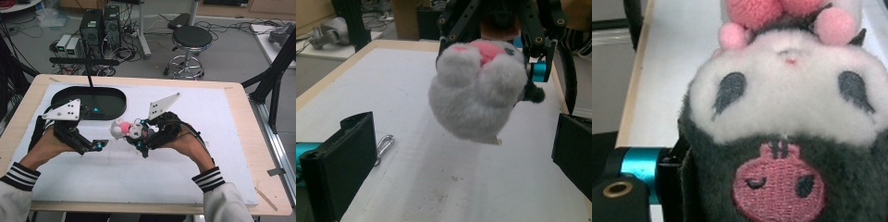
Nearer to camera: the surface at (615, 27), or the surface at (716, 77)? The surface at (615, 27) and the surface at (716, 77) differ in depth, and the closer of them is the surface at (716, 77).
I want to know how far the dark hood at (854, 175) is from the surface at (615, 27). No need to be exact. In the real scene, the dark hood at (854, 175) and the surface at (615, 27) are separated by 163 cm, point to point.
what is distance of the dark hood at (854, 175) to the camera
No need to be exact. The dark hood at (854, 175) sits 6 cm from the camera.
